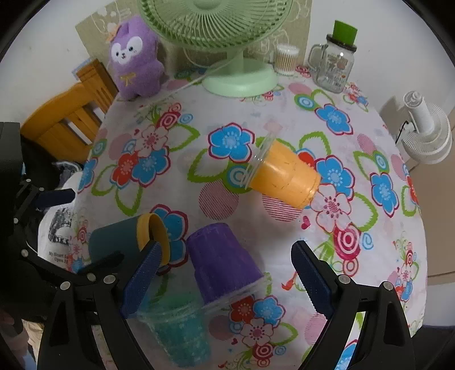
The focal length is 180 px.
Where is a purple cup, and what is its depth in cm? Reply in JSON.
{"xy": [223, 262], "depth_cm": 14.7}
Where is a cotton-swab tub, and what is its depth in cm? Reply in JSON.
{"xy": [286, 58], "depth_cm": 29.9}
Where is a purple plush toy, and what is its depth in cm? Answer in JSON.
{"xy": [134, 60], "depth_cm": 25.6}
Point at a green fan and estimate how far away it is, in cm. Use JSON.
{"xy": [239, 74], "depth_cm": 31.1}
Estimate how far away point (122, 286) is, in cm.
6.3
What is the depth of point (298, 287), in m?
0.18
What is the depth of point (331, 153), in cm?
24.7
